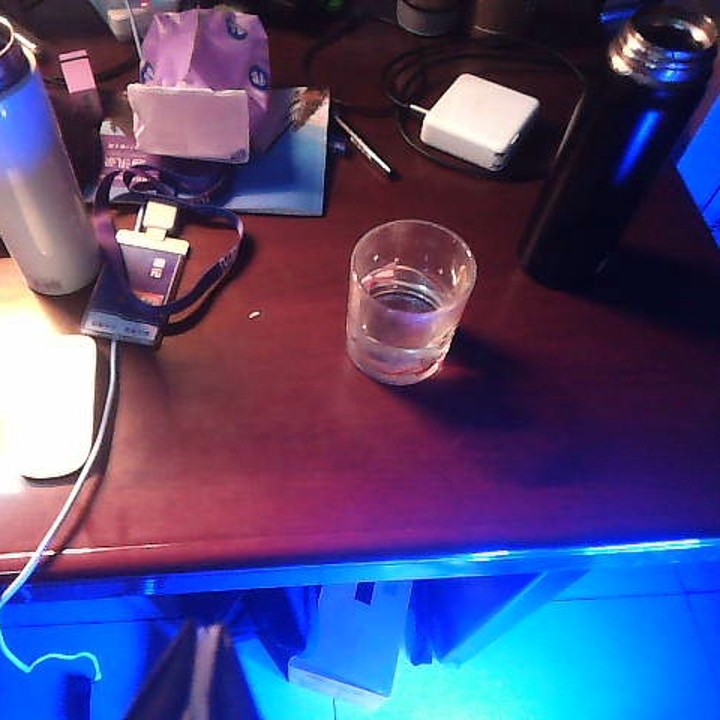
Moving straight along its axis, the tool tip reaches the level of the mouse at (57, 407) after 0.34 m.
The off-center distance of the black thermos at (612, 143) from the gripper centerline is 0.22 m right.
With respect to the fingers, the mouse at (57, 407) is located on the left.
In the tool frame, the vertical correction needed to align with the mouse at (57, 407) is 0.18 m down.
